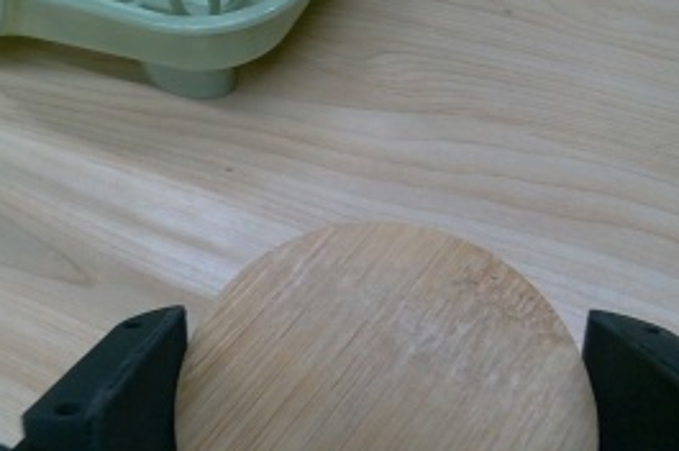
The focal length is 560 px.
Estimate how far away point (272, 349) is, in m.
0.09
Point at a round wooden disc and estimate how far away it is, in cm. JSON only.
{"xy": [385, 408], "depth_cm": 8.3}
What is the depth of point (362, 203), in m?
0.22
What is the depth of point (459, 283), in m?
0.09
